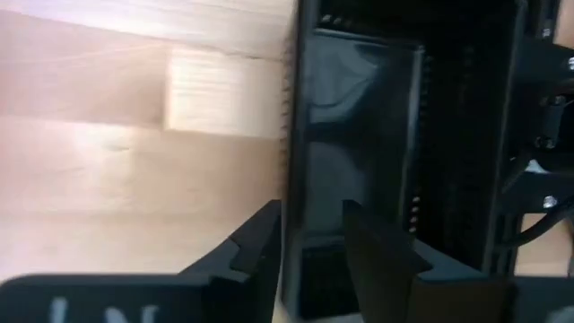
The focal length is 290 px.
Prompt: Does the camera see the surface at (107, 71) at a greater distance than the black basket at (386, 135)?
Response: No

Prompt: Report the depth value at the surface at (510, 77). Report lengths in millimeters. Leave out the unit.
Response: 155

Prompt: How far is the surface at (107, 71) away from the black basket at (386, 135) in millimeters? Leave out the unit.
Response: 166

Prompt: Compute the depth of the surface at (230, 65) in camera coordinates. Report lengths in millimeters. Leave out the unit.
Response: 164

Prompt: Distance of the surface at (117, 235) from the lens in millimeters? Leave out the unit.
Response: 159

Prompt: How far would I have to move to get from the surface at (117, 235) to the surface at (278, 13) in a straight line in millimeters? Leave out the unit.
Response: 153

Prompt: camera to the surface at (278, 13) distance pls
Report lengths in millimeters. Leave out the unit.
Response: 165

